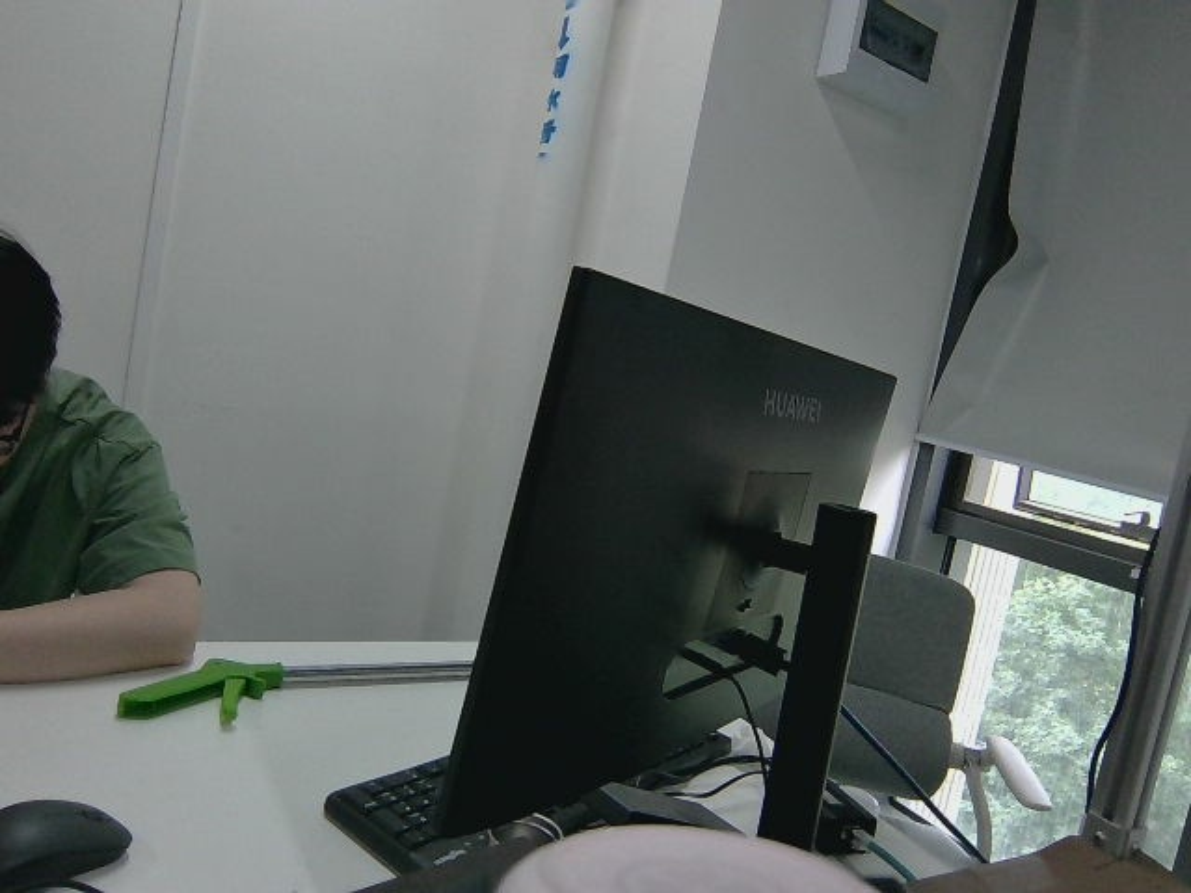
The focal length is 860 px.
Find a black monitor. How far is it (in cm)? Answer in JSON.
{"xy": [693, 428], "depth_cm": 53.3}
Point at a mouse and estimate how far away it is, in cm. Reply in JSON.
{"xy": [51, 838], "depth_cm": 56.3}
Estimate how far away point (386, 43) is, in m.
2.147
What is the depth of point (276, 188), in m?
2.072
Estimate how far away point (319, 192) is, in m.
2.123
